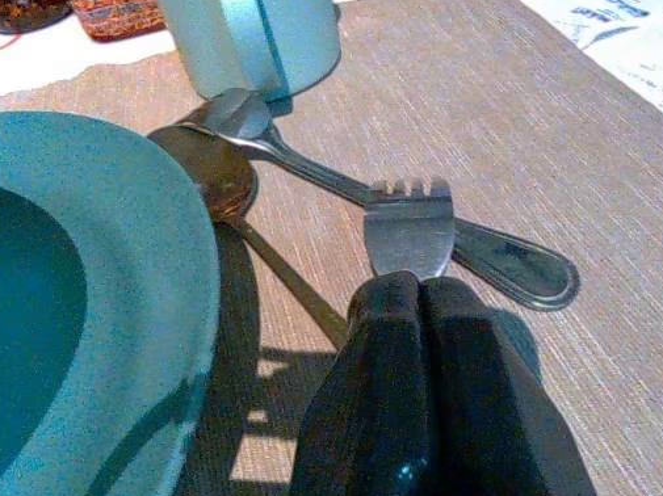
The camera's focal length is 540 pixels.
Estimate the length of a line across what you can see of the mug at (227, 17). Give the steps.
Real span ~ 7.2 cm
Endpoints: (164, 17), (334, 17)
Span in pixels = 334 - 164 = 170 px
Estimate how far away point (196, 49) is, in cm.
21.9
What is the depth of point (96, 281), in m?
0.15
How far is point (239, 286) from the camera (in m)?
0.17
